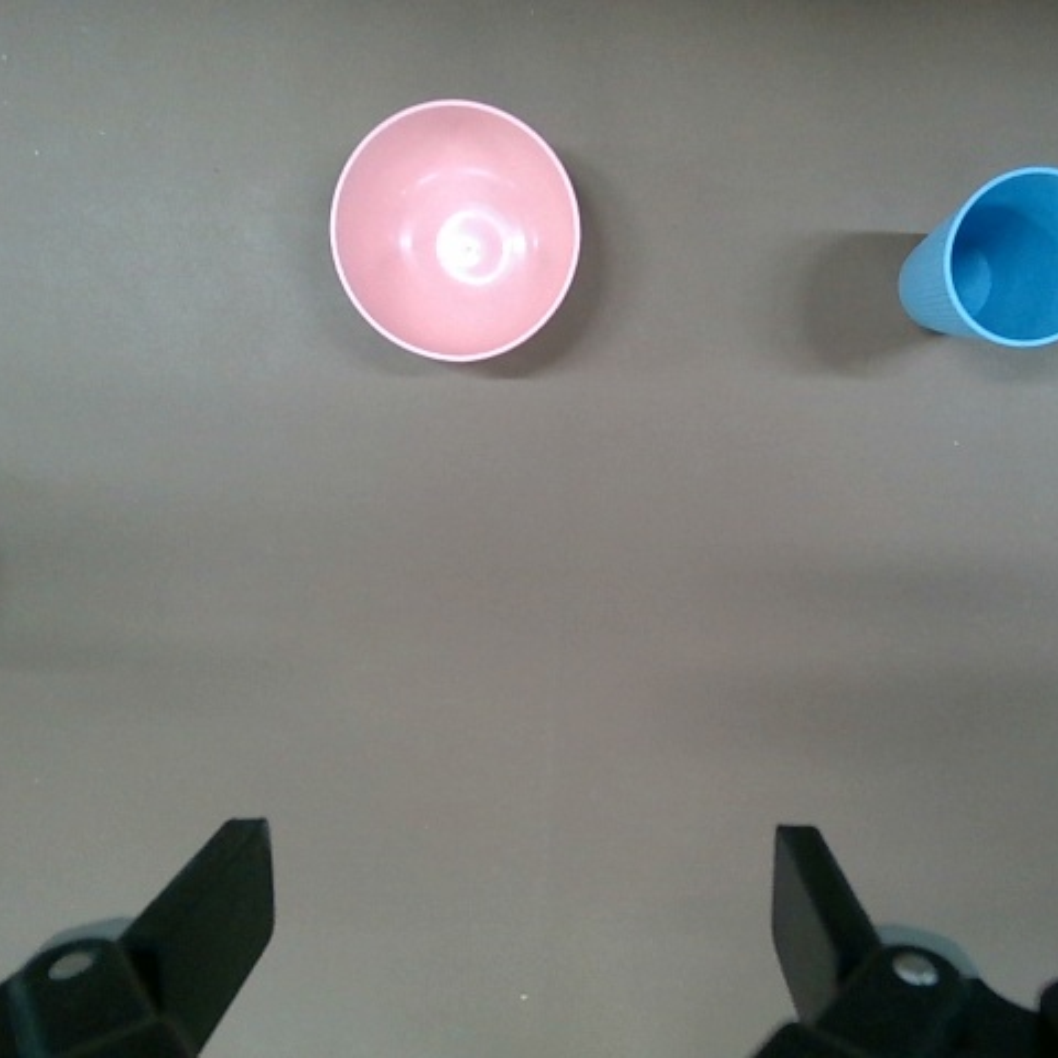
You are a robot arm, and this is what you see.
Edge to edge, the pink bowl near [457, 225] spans 13.5 centimeters.
